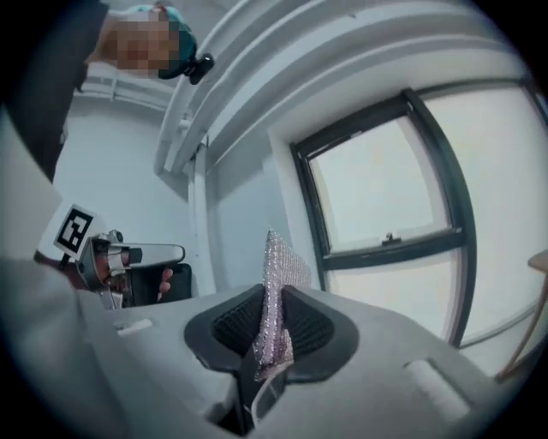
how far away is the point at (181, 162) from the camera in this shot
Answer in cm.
103
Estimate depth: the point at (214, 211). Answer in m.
1.18
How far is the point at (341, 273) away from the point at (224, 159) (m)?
1.34
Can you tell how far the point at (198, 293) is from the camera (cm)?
93
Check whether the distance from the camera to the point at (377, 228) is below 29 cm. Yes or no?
no
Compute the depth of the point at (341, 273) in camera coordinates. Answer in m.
0.79
